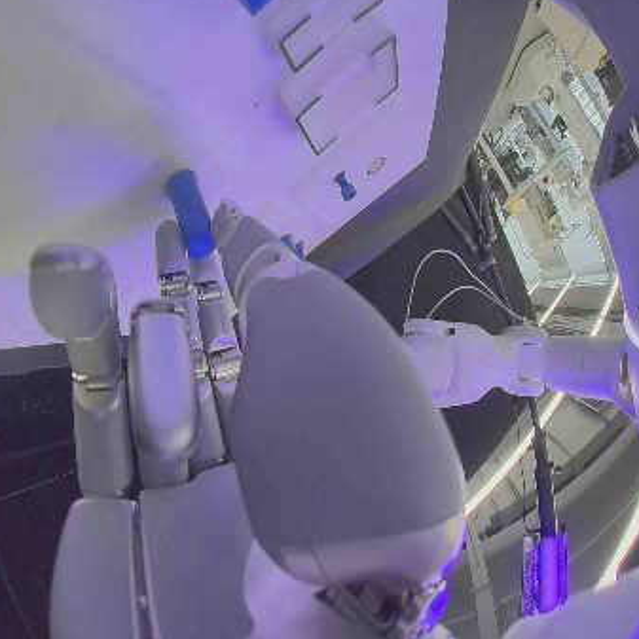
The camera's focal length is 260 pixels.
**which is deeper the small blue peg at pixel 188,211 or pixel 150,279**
The more distant is pixel 150,279.

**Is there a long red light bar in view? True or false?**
false

